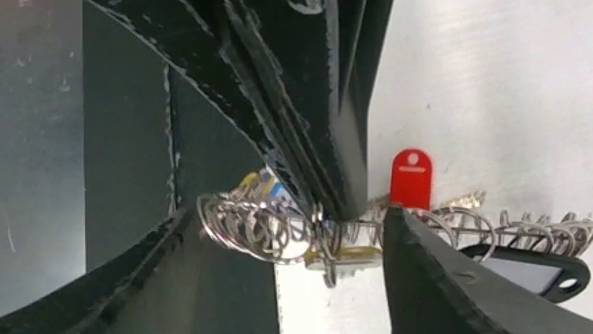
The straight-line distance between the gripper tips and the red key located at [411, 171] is 6.7 in.
